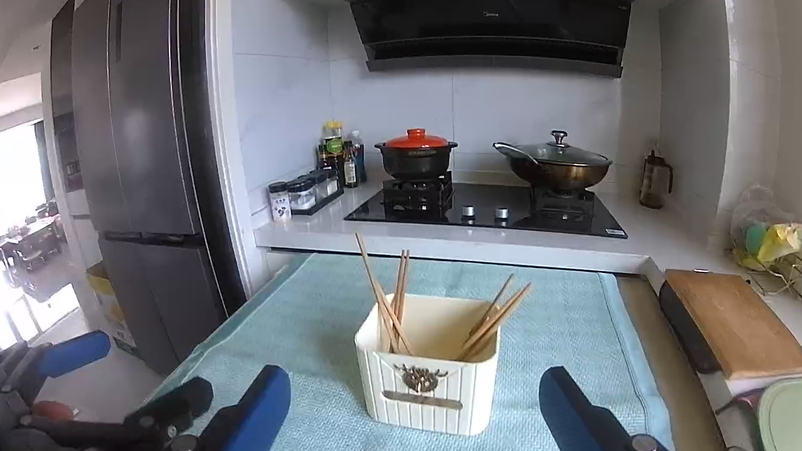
Measured point to point, the tall fridge at (x=143, y=197) and the red-lidded pot at (x=417, y=155) are 93.6cm apart.
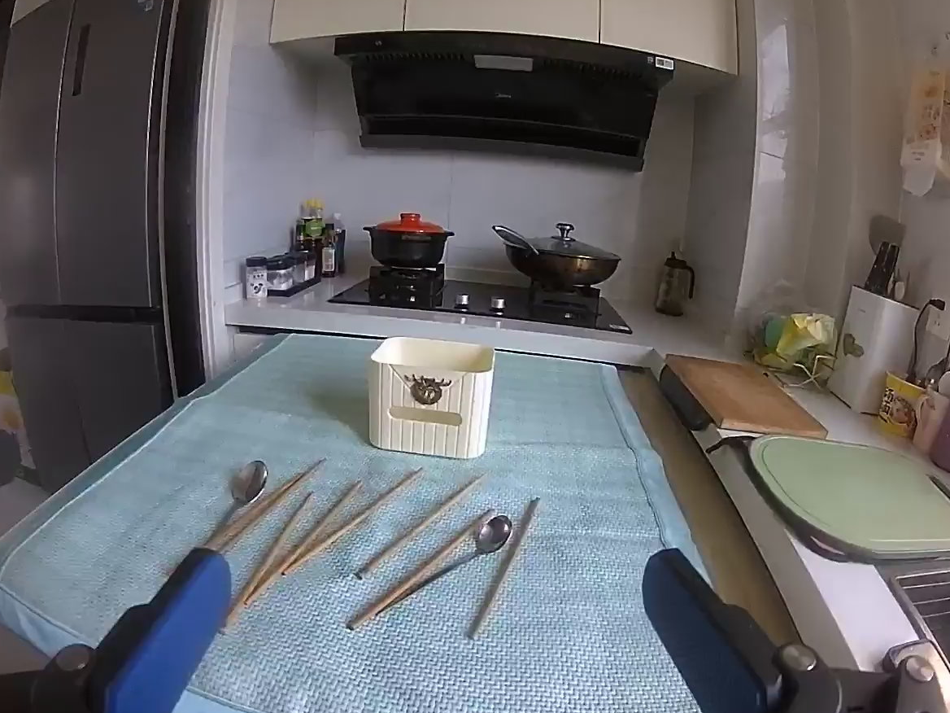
Measured point to point, the teal cloth at (x=566, y=707) and the green cutting board at (x=838, y=483) are 47.1cm apart.
